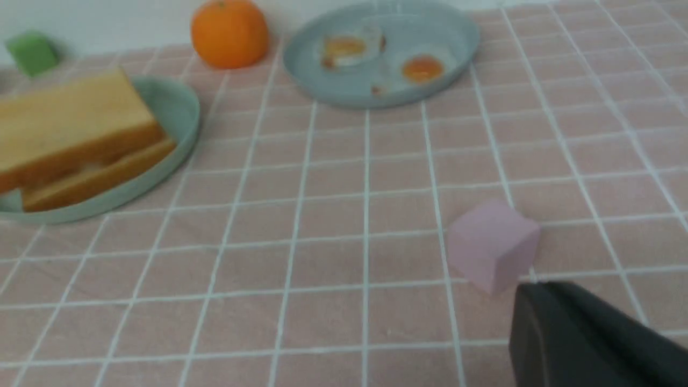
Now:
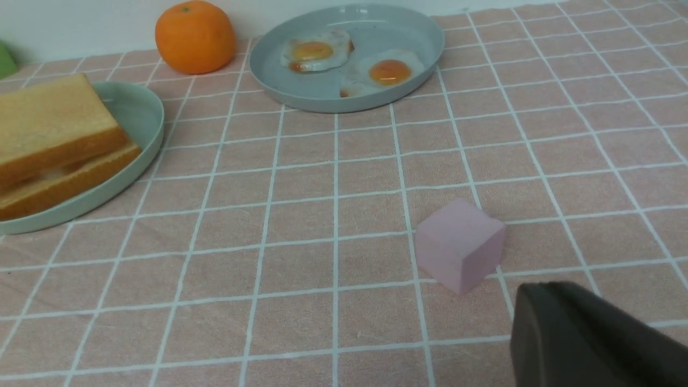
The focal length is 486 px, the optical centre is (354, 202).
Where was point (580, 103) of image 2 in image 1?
[617, 101]
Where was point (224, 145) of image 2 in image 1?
[257, 141]
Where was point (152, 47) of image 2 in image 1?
[187, 41]
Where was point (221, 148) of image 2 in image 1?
[254, 143]
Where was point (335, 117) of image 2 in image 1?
[367, 113]
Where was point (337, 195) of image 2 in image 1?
[368, 192]
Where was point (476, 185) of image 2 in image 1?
[509, 184]
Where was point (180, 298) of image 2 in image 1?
[213, 290]
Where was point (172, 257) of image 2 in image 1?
[206, 250]
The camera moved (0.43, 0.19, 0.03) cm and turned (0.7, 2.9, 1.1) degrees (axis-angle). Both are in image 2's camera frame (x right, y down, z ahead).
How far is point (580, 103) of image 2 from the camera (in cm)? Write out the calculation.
Same point in image 1: (617, 101)
Lens distortion: small
Corrected for the turn = (617, 101) rotated by (-0.7, -2.9, -1.1) degrees = (584, 105)
Disparity in x = 584 - 580 = 4 px, too small to triangulate
Depth ≈ 39.6 cm
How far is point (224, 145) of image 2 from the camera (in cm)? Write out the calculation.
Same point in image 1: (257, 141)
Lens distortion: small
Corrected for the turn = (257, 141) rotated by (-0.7, -2.9, -1.1) degrees = (230, 148)
Disparity in x = 230 - 224 = 6 px, too small to triangulate
Depth ≈ 40.5 cm
